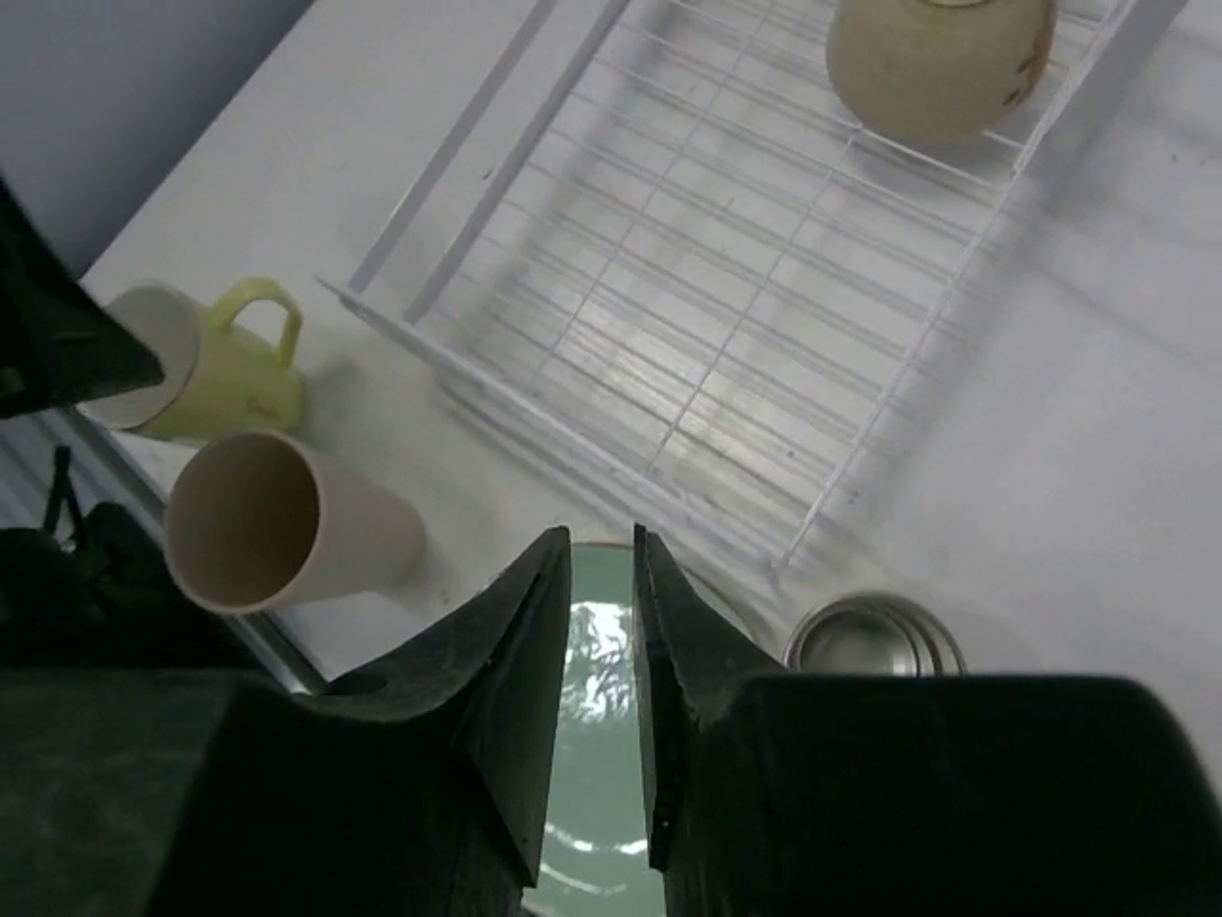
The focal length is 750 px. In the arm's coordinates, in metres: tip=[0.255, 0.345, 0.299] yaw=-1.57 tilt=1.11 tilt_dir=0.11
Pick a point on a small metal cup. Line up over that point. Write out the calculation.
Small metal cup: pixel (871, 631)
Where the gripper would land: (733, 598)
Gap right in the image: about 0.070 m
Gap up in the image: about -0.017 m
Image right, in the arm's axes = (cos(yaw), sin(yaw)) = (cos(-1.57), sin(-1.57)) = (0.001, -1.000)
Image up, in the arm's axes = (-sin(yaw), cos(yaw)) = (1.000, 0.001)
Move = gap right * image right + gap up * image up = 0.070 * (0.001, -1.000) + (-0.017) * (1.000, 0.001) = (-0.017, -0.070) m
Target = tip + move = (0.255, 0.345) + (-0.017, -0.070) = (0.238, 0.275) m
Distance to move = sqrt((-0.017)^2 + (-0.070)^2) = 0.072 m
Lined up before moving (within 0.02 m)? 0.072 >= 0.02, so no
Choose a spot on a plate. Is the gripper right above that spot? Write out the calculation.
Plate: pixel (596, 874)
Where the gripper would land: (733, 598)
Gap right in the image: about -0.074 m
Gap up in the image: about -0.144 m
Image right, in the arm's axes = (cos(yaw), sin(yaw)) = (cos(-1.57), sin(-1.57)) = (0.001, -1.000)
Image up, in the arm's axes = (-sin(yaw), cos(yaw)) = (1.000, 0.001)
Move = gap right * image right + gap up * image up = -0.074 * (0.001, -1.000) + (-0.144) * (1.000, 0.001) = (-0.144, 0.074) m
Target = tip + move = (0.255, 0.345) + (-0.144, 0.074) = (0.111, 0.419) m
Distance to move = sqrt((-0.144)^2 + 0.074^2) = 0.162 m
Lined up (within 0.02 m)? 0.162 >= 0.02, so no
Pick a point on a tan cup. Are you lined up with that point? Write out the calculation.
Tan cup: pixel (273, 526)
Where the gripper would land: (733, 598)
Gap right in the image: about -0.247 m
Gap up in the image: about 0.037 m
Image right, in the arm's axes = (cos(yaw), sin(yaw)) = (cos(-1.57), sin(-1.57)) = (0.001, -1.000)
Image up, in the arm's axes = (-sin(yaw), cos(yaw)) = (1.000, 0.001)
Move = gap right * image right + gap up * image up = -0.247 * (0.001, -1.000) + 0.037 * (1.000, 0.001) = (0.037, 0.247) m
Target = tip + move = (0.255, 0.345) + (0.037, 0.247) = (0.292, 0.592) m
Distance to move = sqrt(0.037^2 + 0.247^2) = 0.250 m
Lined up (within 0.02 m)? 0.250 >= 0.02, so no
